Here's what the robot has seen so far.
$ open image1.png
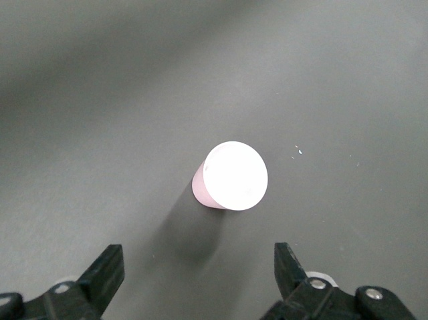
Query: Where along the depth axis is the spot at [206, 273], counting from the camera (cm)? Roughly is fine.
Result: 32 cm
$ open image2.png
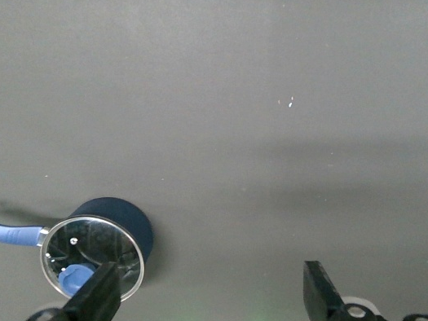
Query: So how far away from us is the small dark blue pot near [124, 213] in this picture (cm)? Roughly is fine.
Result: 55 cm
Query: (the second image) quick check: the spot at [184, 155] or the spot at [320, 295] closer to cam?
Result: the spot at [320, 295]
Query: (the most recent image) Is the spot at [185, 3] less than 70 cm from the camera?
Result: yes
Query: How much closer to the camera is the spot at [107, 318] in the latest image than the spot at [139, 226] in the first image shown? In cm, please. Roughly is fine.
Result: 17 cm
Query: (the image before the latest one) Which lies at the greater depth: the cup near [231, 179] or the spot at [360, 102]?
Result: the spot at [360, 102]
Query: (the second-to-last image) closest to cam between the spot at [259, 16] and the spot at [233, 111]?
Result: the spot at [233, 111]
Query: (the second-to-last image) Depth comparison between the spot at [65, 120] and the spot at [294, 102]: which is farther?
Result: the spot at [294, 102]
